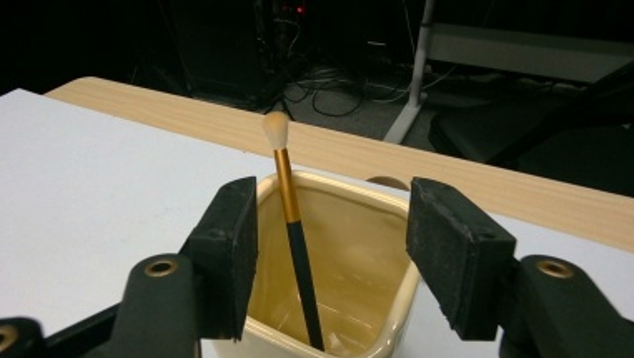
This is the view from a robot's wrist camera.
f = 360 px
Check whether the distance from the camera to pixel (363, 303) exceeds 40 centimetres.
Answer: no
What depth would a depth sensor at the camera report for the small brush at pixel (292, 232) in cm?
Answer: 17.0
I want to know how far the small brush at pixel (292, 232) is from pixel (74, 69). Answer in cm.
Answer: 152.6
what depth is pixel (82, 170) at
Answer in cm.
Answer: 36.2
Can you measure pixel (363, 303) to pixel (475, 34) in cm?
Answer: 144.8
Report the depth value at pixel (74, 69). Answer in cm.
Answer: 131.7
